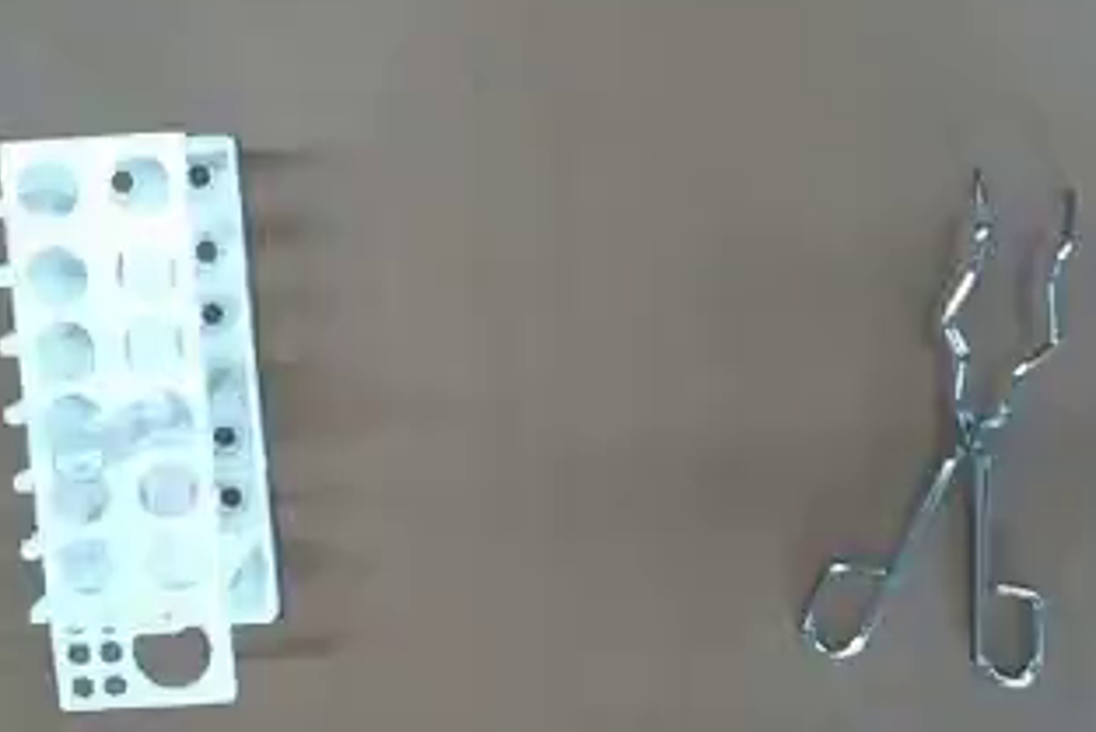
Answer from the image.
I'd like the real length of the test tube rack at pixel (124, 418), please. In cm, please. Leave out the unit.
21.9
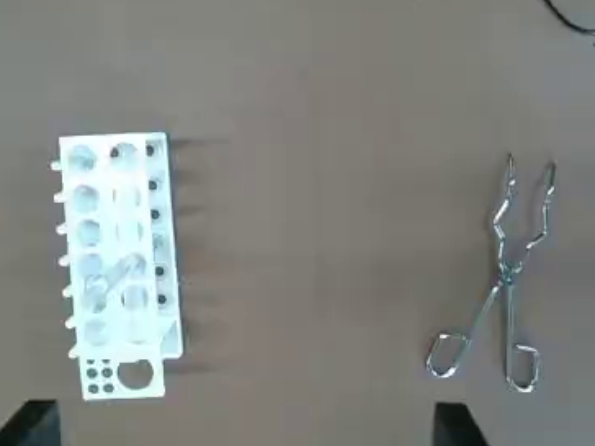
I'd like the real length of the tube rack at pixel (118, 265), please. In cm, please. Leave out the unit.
22.0
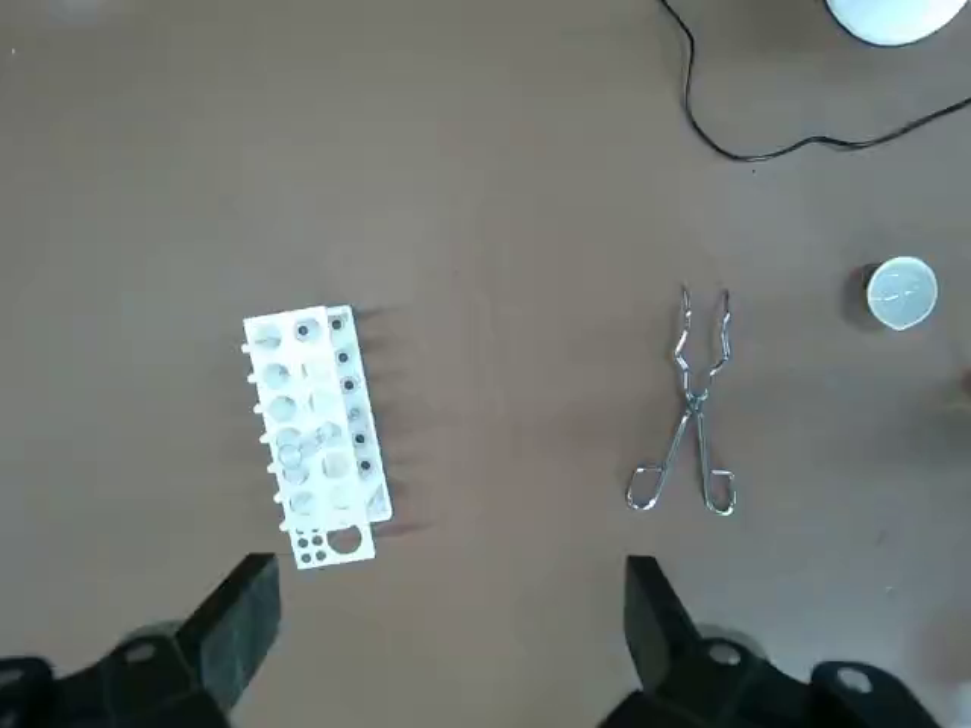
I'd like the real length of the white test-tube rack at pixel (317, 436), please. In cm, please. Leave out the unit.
22.1
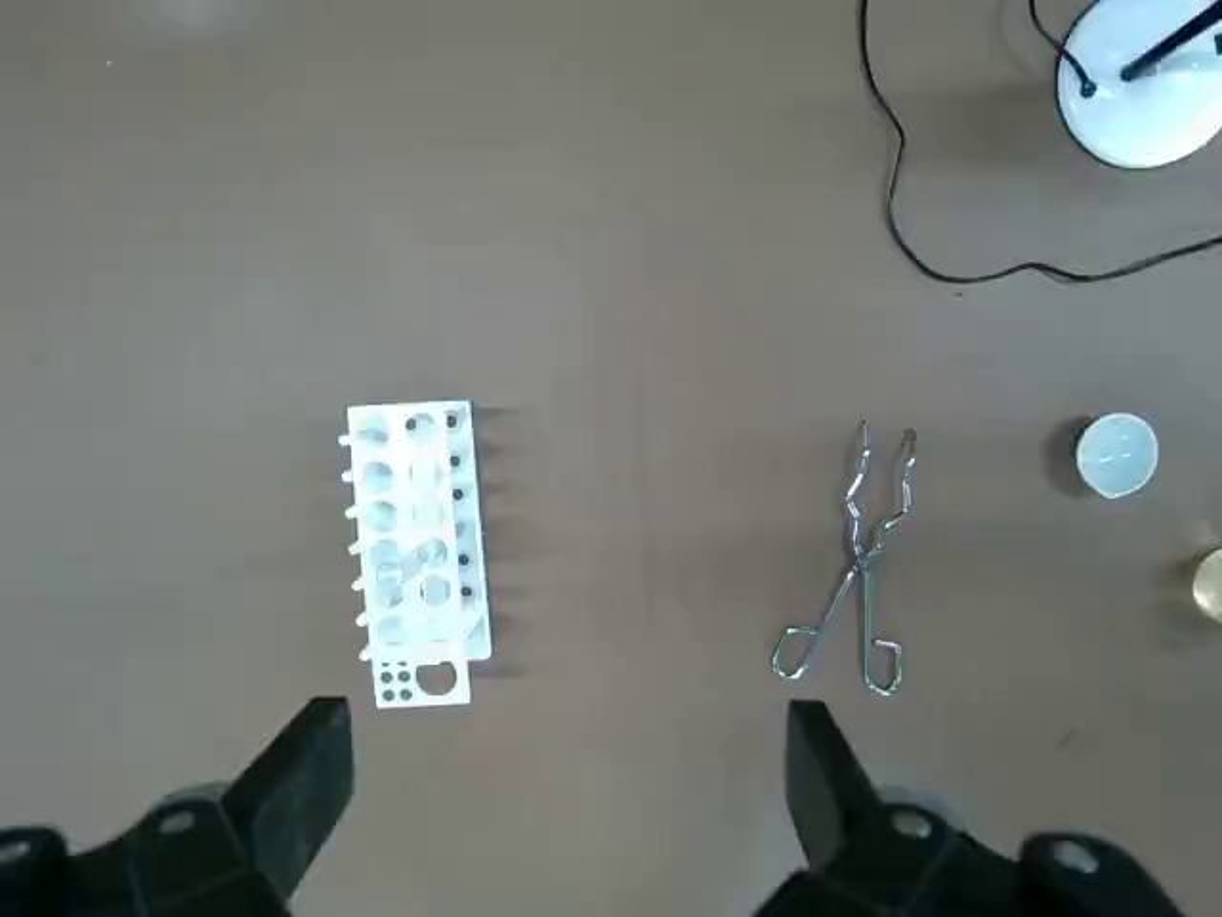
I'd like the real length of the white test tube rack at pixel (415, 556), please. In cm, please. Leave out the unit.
21.9
